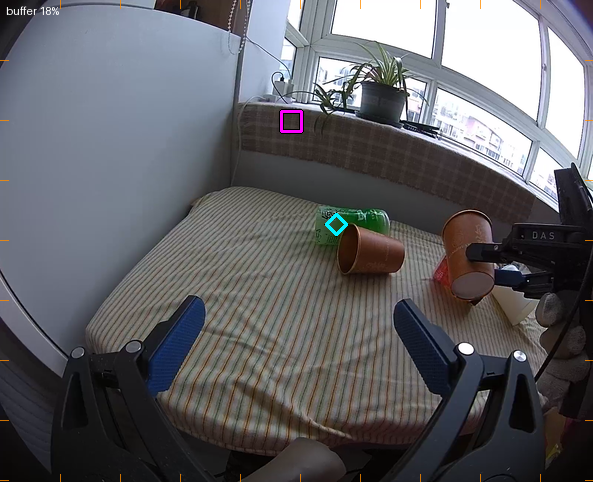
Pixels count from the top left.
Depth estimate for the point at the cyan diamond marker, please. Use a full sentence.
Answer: The distance from the camera to the point at the cyan diamond marker is 34.2 cm.
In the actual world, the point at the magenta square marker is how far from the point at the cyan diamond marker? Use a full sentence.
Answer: Between the point at the magenta square marker and the point at the cyan diamond marker, the distance is 32.4 cm.
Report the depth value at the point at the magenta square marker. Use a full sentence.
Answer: The range from the camera to the point at the magenta square marker is 51.5 cm.
